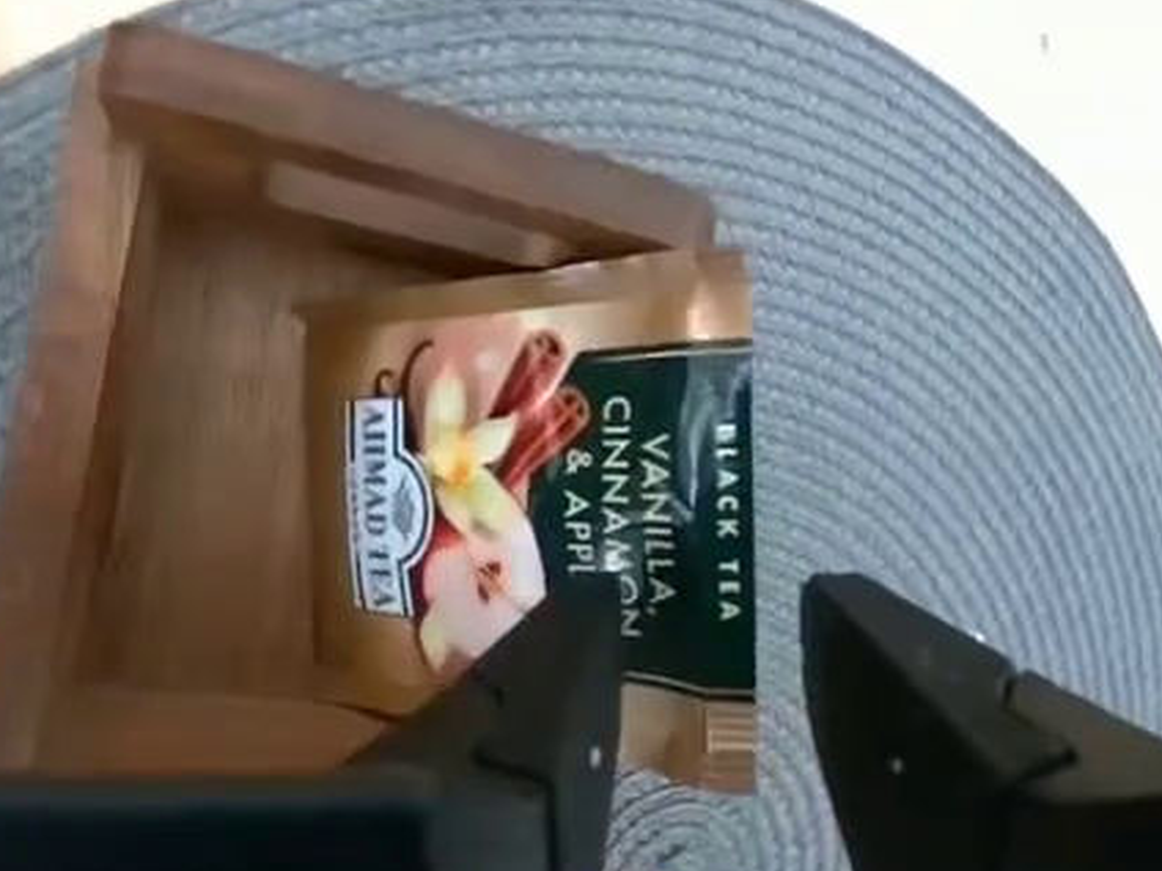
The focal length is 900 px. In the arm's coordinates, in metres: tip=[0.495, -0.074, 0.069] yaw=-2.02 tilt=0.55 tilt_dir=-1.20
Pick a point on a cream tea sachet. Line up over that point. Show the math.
Cream tea sachet: at (526, 493)
Going straight down, the gripper lands at: (711, 591)
Offset right in the image ≈ -0.020 m
Offset up in the image ≈ 0.011 m
Image right, in the arm's axes = (cos(yaw), sin(yaw)) = (cos(-2.02), sin(-2.02)) = (-0.434, -0.901)
Image up, in the arm's axes = (-sin(yaw), cos(yaw)) = (0.901, -0.434)
Move = offset right · image right + offset up · image up = -0.020 · (-0.434, -0.901) + 0.011 · (0.901, -0.434) = (0.019, 0.013) m
Target = tip + move = (0.495, -0.074) + (0.019, 0.013) = (0.514, -0.061) m
Length of the move = √(0.019² + 0.013²) = 0.023 m
Already lined up (within 0.02 m)? 0.023 ≥ 0.02, so no
